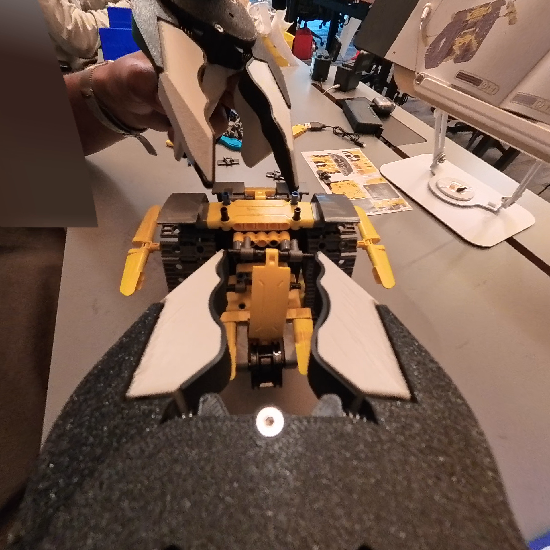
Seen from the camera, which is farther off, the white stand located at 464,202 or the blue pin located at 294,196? white stand
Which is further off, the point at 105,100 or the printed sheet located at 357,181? printed sheet located at 357,181
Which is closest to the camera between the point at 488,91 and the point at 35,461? point at 35,461
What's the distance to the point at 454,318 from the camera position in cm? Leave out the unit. 26.5
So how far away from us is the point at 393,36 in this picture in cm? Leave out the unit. 34.1
